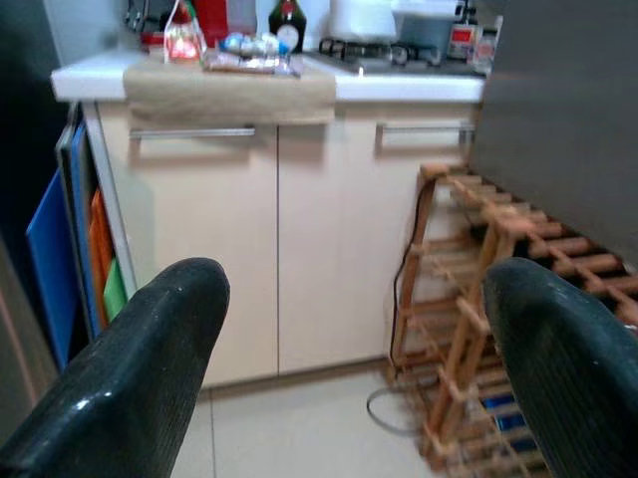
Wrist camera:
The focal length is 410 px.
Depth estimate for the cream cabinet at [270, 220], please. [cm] about 79.2cm
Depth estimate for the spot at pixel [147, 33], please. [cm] about 86.9cm
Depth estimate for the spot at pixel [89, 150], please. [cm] about 64.3cm
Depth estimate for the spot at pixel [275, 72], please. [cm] about 65.8cm
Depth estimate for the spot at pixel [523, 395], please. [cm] about 8.2cm
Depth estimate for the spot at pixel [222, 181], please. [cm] about 72.6cm
